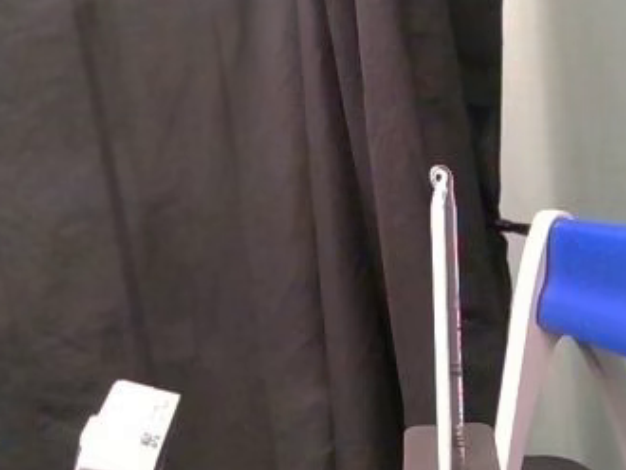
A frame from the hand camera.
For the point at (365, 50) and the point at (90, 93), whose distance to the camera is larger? point at (90, 93)
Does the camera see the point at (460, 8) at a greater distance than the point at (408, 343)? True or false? true
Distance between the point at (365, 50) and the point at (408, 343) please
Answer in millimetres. 353
